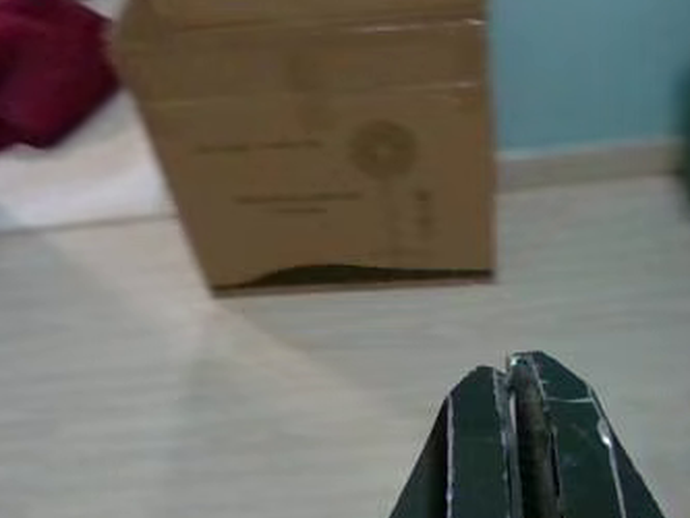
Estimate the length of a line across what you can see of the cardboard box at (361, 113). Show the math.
Real size: about 40.2 cm
Edge pixels: (146, 123), (490, 108)
Size in pixels = sqrt((490 - 146)^2 + (123 - 108)^2) = 344 px
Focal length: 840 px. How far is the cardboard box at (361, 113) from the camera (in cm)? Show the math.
Distance = focal length * real size / size in pixels = 840 * 40.2 / 344 = 98.2 cm
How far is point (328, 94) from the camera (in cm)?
95.4
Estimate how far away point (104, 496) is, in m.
0.98
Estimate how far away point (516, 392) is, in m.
0.09
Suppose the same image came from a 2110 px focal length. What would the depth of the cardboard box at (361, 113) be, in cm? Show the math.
Distance = focal length * real size / size in pixels = 2110 * 40.2 / 344 = 246.6 cm
